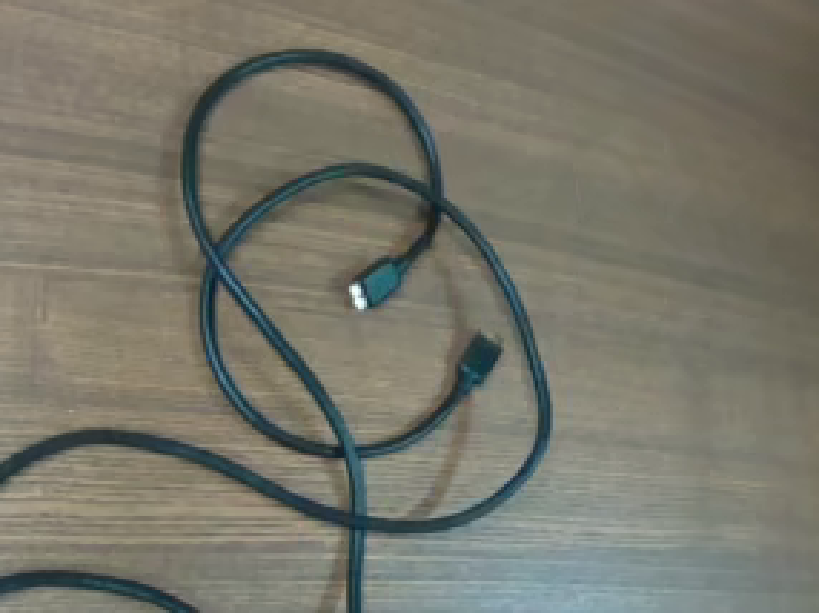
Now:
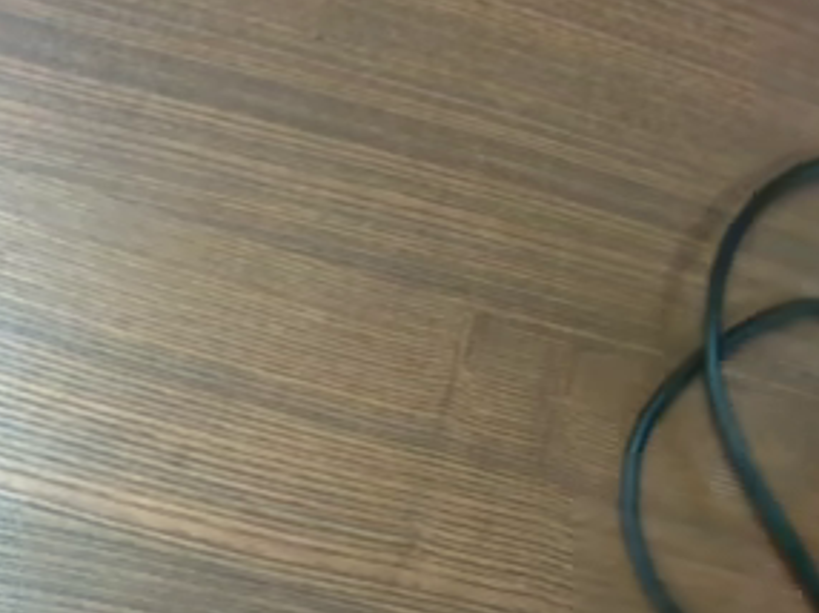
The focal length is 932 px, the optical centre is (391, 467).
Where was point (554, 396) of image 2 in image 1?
[34, 325]
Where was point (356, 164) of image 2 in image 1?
out of view
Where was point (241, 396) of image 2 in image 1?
out of view
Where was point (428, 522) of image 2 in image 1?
out of view
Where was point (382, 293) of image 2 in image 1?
out of view
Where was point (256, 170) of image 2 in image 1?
out of view
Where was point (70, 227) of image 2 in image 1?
out of view
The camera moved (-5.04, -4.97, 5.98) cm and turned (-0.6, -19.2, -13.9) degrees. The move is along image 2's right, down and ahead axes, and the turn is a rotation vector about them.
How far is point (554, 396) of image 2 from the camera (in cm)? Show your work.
In image 1: (34, 325)
Lens distortion: small
Corrected for the turn = (34, 325) rotated by (0.6, 19.2, 13.9) degrees = (401, 283)
Parallax in x = 401 - 554 = -153 px
Pixels from centre = 401 - 391 = 10 px
Depth = (focal length · move right - pixels from centre · move ahead) / parallax = (932 · (-5.04) - 10 · 5.98) / (-153) = (-4697.28 - 59.8) / (-153) = -4757.08 / (-153) = 31.1 cm
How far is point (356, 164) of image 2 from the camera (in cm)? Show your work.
In image 1: out of view, so can't triangulate
Depth ≈ 30.6 cm
